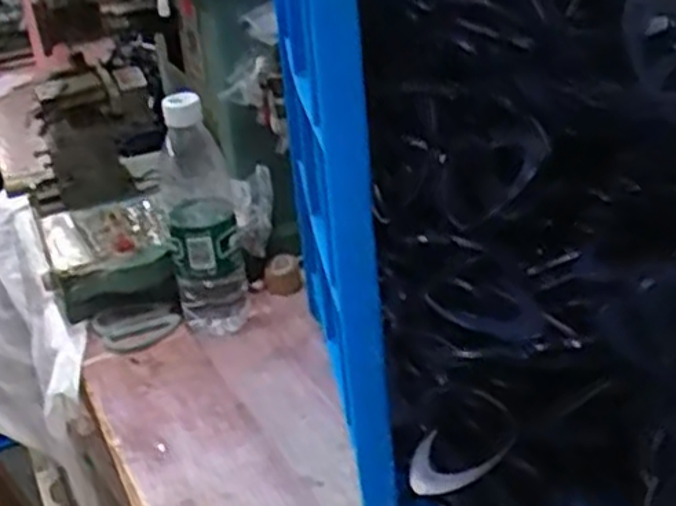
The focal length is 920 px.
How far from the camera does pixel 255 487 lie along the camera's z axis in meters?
0.686

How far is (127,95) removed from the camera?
1.047 m

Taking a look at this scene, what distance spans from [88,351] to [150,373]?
0.255 ft

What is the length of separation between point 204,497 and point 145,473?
55 millimetres

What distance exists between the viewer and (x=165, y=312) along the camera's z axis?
2.956 ft

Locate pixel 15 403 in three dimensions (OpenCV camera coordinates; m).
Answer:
(-0.467, 0.219, 1.317)

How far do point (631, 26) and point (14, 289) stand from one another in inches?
38.32

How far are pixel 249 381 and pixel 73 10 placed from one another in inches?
17.59

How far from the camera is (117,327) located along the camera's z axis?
0.899 m

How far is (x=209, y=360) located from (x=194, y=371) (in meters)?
0.018

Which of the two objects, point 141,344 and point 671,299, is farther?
point 141,344

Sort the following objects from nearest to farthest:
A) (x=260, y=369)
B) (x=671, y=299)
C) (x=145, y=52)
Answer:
(x=671, y=299) < (x=260, y=369) < (x=145, y=52)

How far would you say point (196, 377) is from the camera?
31.81 inches

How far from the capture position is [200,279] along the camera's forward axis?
34.14 inches

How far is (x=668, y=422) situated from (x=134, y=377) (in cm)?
49.1

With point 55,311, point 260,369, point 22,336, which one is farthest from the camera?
point 22,336

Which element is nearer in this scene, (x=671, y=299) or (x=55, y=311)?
(x=671, y=299)

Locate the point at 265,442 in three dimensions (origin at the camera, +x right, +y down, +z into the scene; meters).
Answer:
(-0.059, 0.152, 0.740)

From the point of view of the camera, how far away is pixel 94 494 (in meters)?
0.930

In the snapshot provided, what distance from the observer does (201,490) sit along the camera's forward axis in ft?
2.245

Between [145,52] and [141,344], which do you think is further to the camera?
[145,52]

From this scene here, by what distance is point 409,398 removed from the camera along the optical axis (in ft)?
1.685

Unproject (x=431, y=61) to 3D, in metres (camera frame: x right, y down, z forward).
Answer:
(0.059, -0.121, 0.583)
